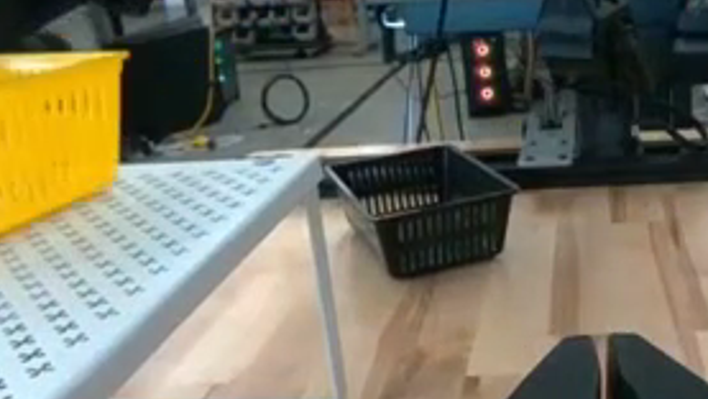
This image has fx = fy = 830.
Question: Need depth of pixel (254, 29) from the camera.
Answer: 4450 mm.

Question: How far is pixel (566, 75) beyond pixel (635, 269) as seen from the camera?
Answer: 159 mm.

Question: How far apart, point to point, are pixel (254, 29) and pixel (678, 241)?
Answer: 4032 mm.

Question: i need the depth for pixel (428, 172)
Answer: 756 mm.

Question: Can you tell if pixel (678, 241) is closer to the camera than pixel (474, 8)?
Answer: Yes.

